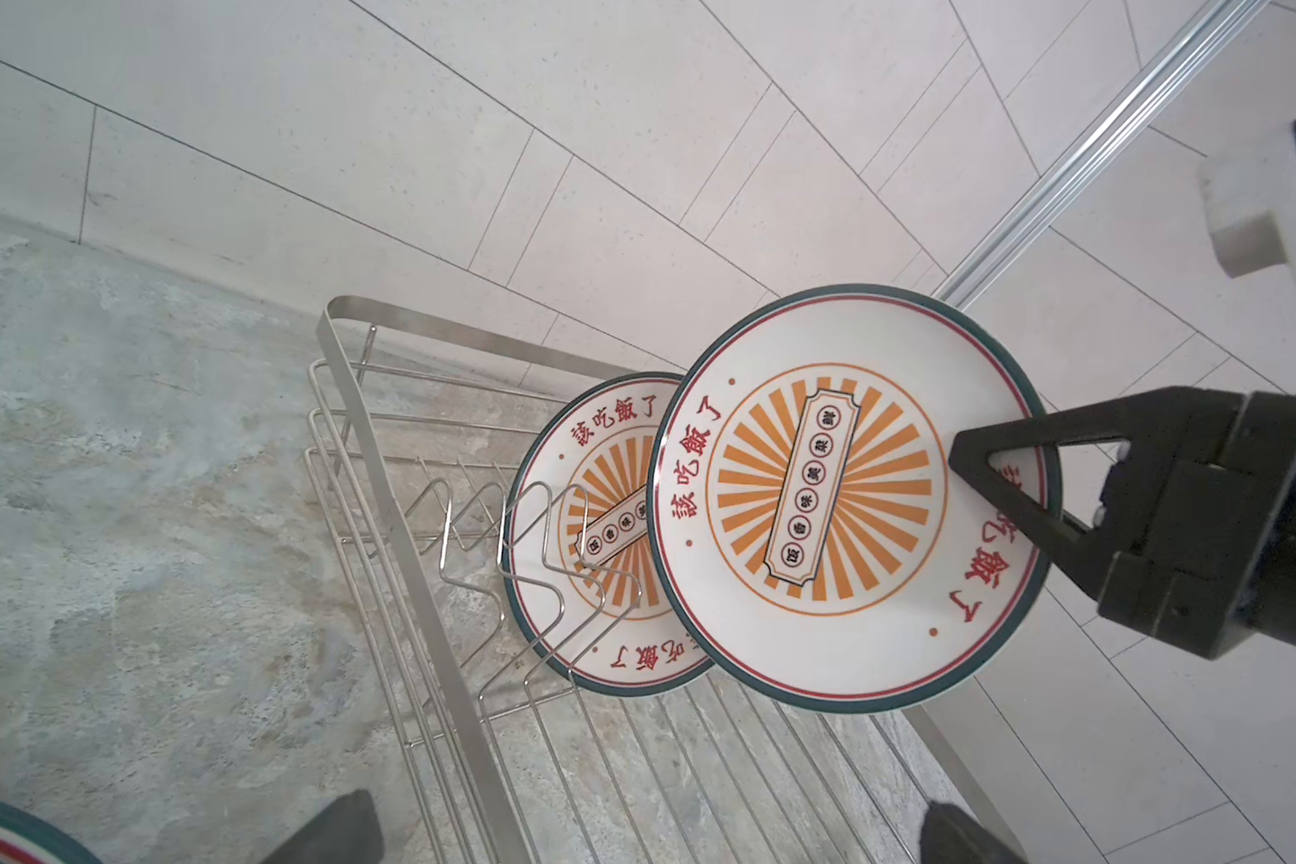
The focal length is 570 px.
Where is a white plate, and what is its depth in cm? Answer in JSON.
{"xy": [824, 498], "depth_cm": 27.5}
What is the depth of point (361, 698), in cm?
28.4
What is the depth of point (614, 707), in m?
0.378
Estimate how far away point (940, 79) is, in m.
0.542
